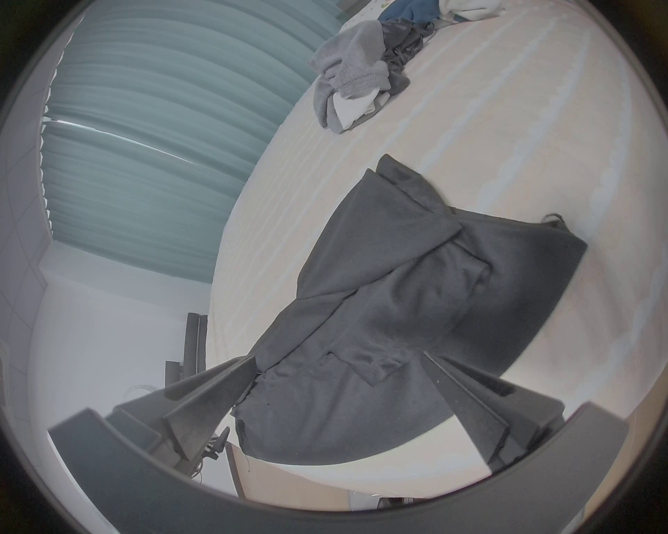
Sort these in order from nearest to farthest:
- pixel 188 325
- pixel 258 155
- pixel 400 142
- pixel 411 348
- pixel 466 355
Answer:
pixel 466 355 < pixel 411 348 < pixel 400 142 < pixel 258 155 < pixel 188 325

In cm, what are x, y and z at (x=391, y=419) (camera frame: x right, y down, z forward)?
(4.9, 12.7, 11.9)

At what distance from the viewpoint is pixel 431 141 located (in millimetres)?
158

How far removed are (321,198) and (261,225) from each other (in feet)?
0.979

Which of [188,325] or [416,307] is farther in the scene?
[188,325]

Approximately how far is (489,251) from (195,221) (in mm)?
2185

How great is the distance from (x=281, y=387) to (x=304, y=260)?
19.9 cm

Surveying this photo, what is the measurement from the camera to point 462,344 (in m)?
0.102

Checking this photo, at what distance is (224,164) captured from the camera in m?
1.245

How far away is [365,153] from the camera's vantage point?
0.769ft

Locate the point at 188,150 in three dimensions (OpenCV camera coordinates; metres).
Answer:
(-1.182, -0.949, 1.047)

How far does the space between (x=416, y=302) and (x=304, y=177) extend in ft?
1.133

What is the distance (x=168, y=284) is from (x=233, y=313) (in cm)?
229.9

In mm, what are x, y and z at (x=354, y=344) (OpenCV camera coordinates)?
(19, 73, 161)

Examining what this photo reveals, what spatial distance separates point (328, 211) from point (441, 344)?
8.87 inches

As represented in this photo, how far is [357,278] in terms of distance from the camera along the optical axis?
17.9 centimetres

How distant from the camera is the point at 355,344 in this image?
6.30 inches

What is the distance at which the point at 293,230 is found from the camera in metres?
0.337

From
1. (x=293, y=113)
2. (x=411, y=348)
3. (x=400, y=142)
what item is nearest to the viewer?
(x=411, y=348)

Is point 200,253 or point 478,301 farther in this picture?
point 200,253

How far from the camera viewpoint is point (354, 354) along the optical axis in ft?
0.520

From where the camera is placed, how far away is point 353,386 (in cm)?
15.5

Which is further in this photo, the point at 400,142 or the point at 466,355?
the point at 400,142
